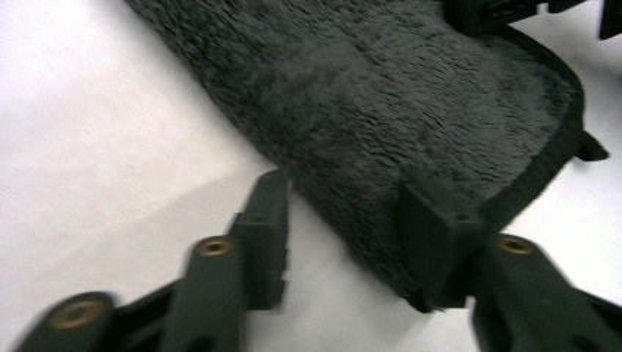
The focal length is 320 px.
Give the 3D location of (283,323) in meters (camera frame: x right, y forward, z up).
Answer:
(-0.009, 0.102, -0.047)

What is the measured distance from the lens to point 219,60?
0.348 feet

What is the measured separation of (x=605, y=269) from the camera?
14.3 cm

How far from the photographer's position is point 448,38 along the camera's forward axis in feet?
0.569

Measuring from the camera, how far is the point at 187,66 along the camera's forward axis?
0.120 meters

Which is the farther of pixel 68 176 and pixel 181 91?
pixel 181 91

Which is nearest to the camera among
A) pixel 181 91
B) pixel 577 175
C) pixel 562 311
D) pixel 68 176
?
pixel 562 311

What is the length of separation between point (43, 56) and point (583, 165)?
0.253 meters

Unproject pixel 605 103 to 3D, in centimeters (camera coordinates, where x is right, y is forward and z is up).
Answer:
(18.0, 19.4, 4.5)

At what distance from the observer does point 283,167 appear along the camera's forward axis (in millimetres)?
101

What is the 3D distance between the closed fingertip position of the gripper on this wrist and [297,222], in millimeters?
17

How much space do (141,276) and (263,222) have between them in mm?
54

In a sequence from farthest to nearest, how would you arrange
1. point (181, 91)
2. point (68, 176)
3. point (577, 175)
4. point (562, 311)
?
point (577, 175), point (181, 91), point (68, 176), point (562, 311)

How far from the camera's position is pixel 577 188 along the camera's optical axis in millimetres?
160

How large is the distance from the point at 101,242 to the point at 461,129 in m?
0.138

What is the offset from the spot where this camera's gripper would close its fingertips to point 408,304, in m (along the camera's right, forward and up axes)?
(0.025, 0.001, -0.039)

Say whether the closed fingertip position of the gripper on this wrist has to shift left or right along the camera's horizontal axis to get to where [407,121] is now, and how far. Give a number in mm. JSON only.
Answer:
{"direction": "right", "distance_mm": 27}

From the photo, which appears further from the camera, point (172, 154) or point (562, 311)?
point (172, 154)

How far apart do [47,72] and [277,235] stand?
110 millimetres

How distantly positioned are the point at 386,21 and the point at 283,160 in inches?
4.43

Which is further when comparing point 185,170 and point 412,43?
point 412,43

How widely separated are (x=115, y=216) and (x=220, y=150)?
0.135 feet

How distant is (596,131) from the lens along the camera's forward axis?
0.182m

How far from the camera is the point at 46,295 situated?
0.294ft

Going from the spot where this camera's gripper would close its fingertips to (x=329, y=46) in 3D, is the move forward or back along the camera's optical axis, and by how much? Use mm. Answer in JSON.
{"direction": "forward", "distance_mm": 24}

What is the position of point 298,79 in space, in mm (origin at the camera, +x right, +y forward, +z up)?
(-5, 128, 39)

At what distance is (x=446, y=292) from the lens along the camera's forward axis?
75 mm
